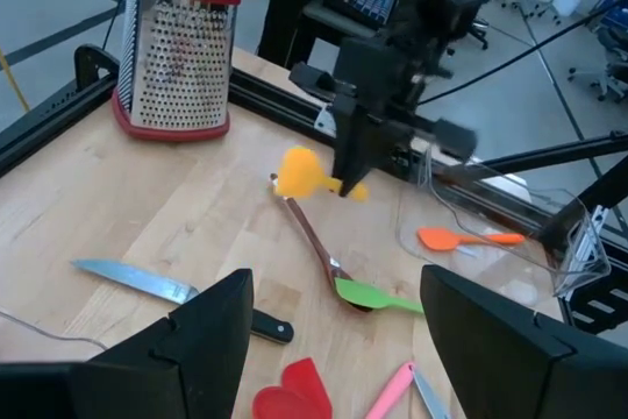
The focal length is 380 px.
the light green spoon at (364, 296) left or right of hand: right
the yellow plastic spatula at (300, 164) left or right of hand: left
the black-handled steel knife left or right of hand: left
EE-frame vertical error the black-handled steel knife: 0.178 m down
tool tip to the black-handled steel knife along axis: 0.211 m
TCP approach offset of the yellow plastic spatula at (300, 164): 0.161 m
end effector tip to the brown spoon at (332, 267) distance: 0.347 m
